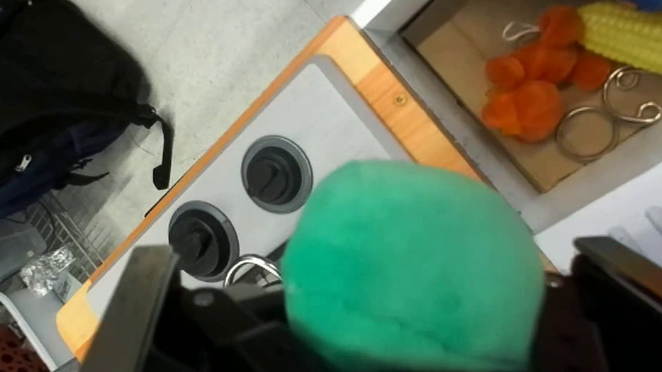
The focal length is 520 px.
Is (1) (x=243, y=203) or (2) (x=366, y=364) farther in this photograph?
(1) (x=243, y=203)

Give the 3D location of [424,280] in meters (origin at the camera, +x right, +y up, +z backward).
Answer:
(0.018, -0.018, -0.102)

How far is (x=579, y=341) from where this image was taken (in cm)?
9.7

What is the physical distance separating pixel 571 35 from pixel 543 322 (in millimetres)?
243

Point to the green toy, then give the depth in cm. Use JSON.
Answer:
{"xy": [414, 267], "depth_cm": 10.4}

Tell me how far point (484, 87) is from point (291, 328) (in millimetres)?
271

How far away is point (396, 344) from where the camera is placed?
0.10m

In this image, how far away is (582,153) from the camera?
329 mm

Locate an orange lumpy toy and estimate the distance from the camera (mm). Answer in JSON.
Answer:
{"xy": [523, 103], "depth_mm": 329}

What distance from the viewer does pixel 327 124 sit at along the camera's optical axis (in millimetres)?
311

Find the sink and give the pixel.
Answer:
(634, 164)

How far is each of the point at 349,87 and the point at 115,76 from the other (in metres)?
0.83

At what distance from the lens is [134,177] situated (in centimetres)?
111.5

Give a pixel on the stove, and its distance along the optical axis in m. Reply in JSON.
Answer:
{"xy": [329, 129], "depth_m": 0.311}

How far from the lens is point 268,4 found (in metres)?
0.91

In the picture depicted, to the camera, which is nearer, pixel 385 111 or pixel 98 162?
pixel 385 111

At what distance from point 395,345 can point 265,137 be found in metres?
0.24

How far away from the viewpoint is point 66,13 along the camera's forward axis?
1048 mm

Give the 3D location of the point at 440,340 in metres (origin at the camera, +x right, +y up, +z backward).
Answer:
(0.020, -0.028, -0.096)

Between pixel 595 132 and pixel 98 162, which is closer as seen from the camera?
pixel 595 132

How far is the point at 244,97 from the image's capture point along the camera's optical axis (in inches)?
38.26
